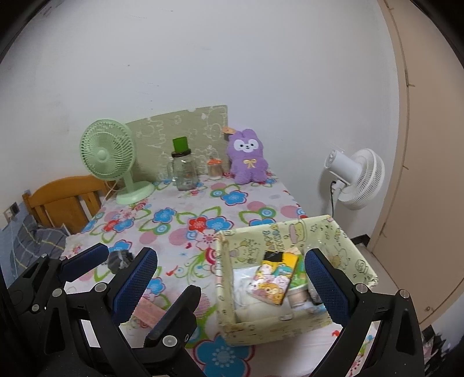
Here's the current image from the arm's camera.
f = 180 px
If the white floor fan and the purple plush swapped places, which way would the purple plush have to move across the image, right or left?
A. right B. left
A. right
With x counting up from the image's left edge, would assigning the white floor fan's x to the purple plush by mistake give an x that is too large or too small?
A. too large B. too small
A. too large
